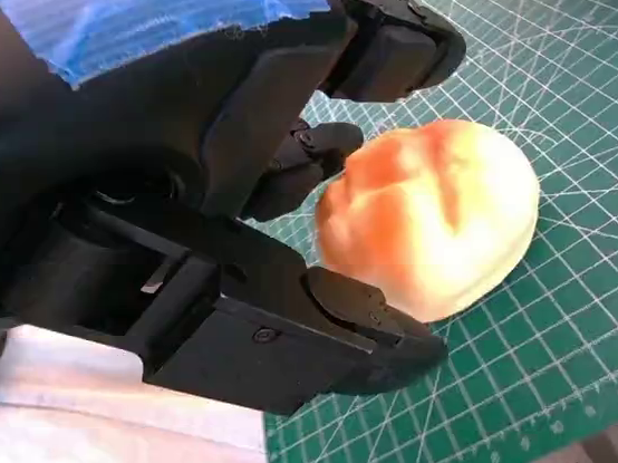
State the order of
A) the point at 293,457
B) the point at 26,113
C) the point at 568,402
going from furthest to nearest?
the point at 293,457, the point at 568,402, the point at 26,113

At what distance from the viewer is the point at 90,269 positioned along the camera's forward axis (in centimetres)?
6.1

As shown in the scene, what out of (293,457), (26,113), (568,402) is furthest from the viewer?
(293,457)

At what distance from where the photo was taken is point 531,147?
165 mm

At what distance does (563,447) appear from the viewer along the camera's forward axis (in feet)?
0.373

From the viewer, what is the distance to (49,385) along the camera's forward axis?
0.995 ft

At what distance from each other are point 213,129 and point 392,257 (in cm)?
8.1

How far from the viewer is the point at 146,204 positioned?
2.54 inches

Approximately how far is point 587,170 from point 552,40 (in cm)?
7.3

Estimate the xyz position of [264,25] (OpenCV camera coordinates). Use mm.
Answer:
(-6, -29, 62)

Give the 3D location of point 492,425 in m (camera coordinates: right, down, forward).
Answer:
(0.055, 0.058, 0.128)

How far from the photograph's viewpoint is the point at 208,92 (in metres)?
0.063

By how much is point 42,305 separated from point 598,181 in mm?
158

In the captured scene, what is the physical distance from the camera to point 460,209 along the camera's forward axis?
0.131 metres

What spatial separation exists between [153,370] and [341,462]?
110mm

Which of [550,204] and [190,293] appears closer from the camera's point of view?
[190,293]

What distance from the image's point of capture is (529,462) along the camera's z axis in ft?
0.384

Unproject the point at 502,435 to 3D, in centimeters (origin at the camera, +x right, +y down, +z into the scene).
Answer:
(5.6, 5.9, 12.5)

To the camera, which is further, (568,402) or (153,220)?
(568,402)

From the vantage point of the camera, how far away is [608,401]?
111 millimetres

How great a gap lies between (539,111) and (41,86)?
0.573 feet
